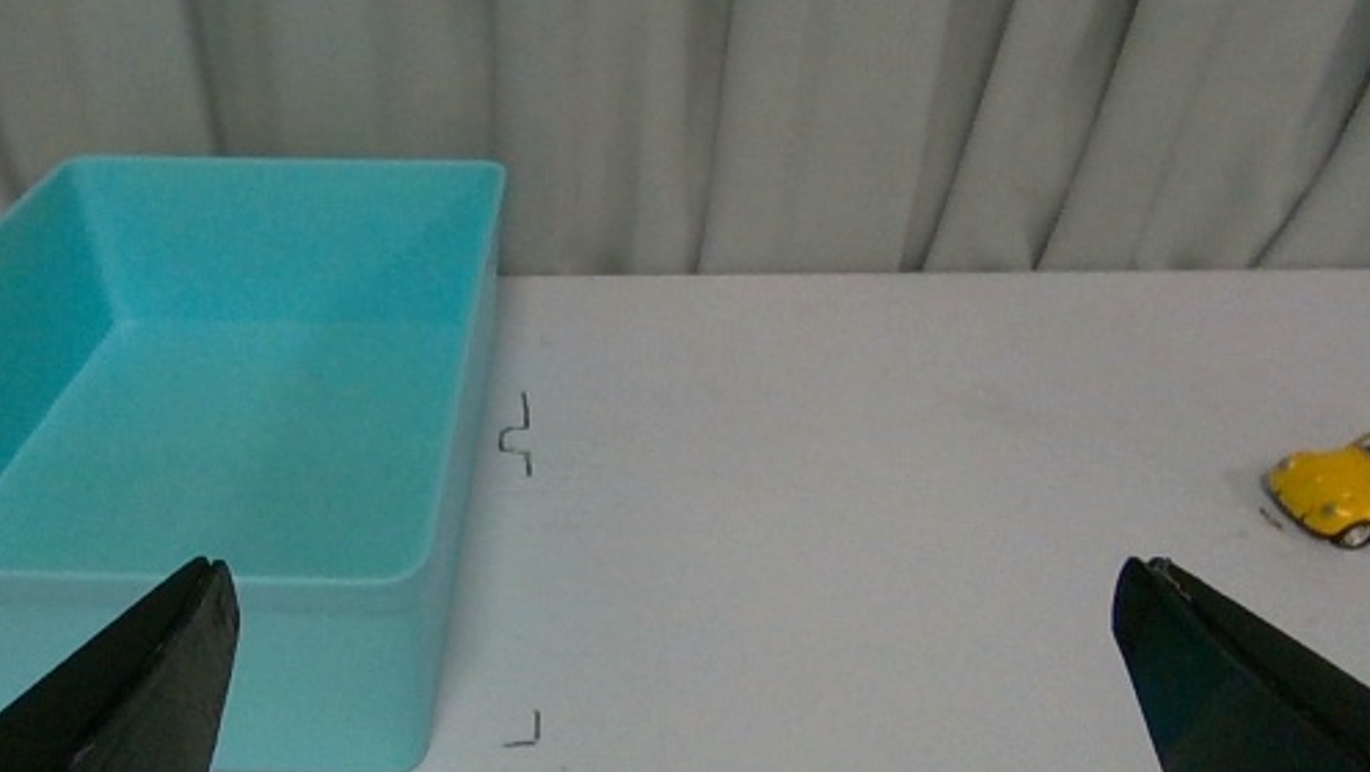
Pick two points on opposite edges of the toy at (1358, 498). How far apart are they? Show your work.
Actual size: about 4.4 cm
Edges: (1351, 444), (1365, 545)
Size in the image = sqrt((1365 - 1351)^2 + (545 - 444)^2) = 102 px
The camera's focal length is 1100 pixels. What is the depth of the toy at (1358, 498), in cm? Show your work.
Distance from the camera = focal length * actual size / size in the image = 1100 * 4.4 / 102 = 47.5 cm
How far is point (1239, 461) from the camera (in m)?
0.54
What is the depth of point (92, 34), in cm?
56.1
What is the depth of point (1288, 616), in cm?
45.3
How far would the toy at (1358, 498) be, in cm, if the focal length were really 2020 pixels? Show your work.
Distance from the camera = focal length * actual size / size in the image = 2020 * 4.4 / 102 = 87.1 cm
